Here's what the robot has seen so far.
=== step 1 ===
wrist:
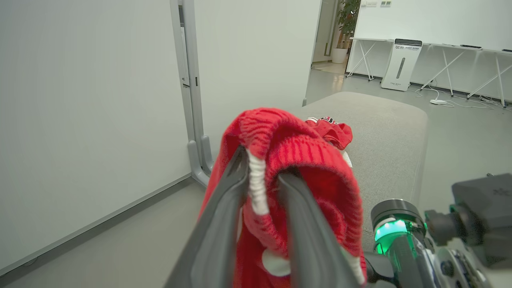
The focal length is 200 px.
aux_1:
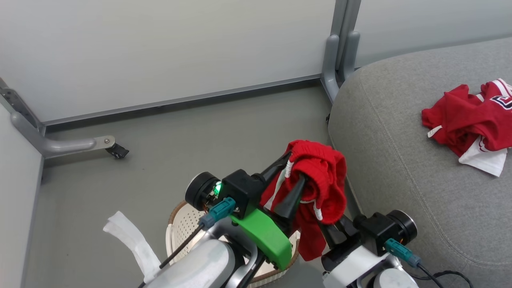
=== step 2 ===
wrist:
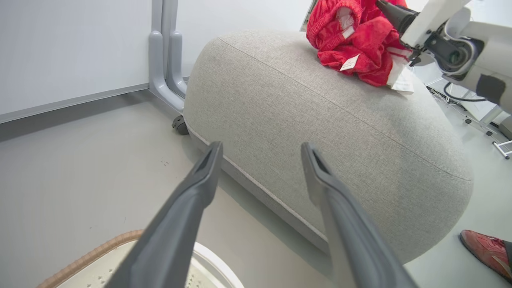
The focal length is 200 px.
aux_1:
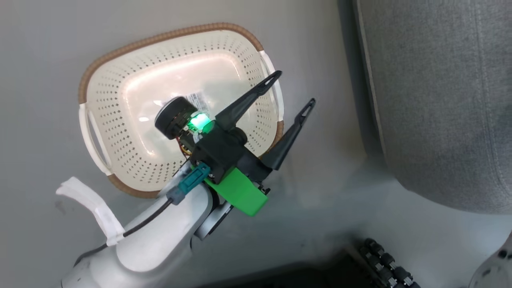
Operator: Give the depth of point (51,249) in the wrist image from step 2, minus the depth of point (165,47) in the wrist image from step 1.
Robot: -33.5 centimetres
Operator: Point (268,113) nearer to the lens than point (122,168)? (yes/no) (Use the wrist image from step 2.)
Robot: yes
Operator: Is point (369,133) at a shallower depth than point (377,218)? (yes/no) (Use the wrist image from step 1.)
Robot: no
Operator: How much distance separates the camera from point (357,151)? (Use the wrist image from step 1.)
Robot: ~58.0 centimetres
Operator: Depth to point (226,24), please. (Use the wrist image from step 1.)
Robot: ~77.6 centimetres
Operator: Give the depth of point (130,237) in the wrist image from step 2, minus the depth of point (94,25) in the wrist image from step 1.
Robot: -24.7 centimetres
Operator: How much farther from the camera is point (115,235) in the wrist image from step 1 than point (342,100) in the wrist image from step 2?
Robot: 37.7 centimetres
